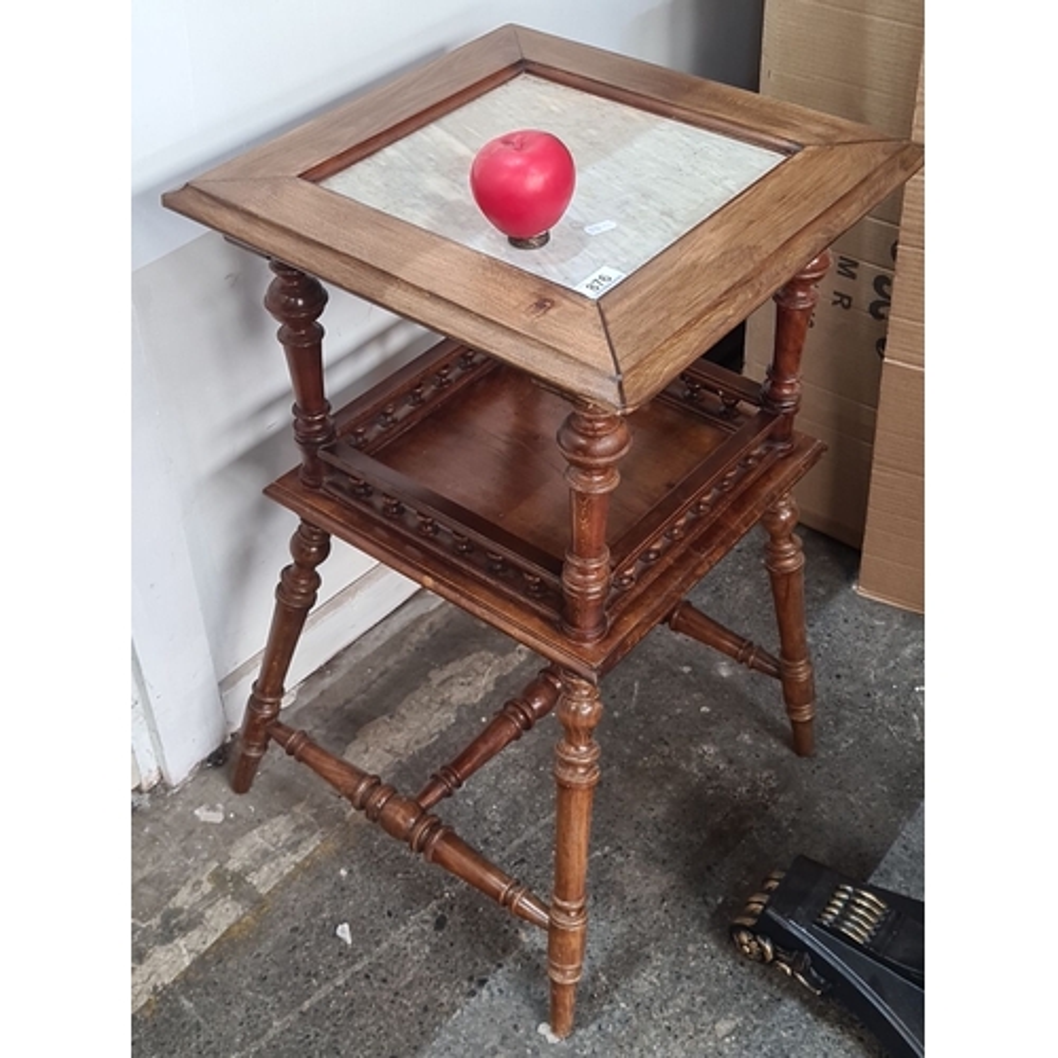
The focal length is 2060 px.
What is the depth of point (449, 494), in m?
1.93
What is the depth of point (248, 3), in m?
1.84
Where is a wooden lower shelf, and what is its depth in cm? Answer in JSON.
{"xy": [508, 494], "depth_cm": 192.9}
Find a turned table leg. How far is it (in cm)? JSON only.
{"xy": [578, 697], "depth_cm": 181.4}
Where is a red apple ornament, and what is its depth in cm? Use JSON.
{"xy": [523, 185], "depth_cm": 161.7}
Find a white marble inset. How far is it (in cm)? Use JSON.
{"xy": [606, 197], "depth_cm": 174.4}
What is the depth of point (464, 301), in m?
1.63
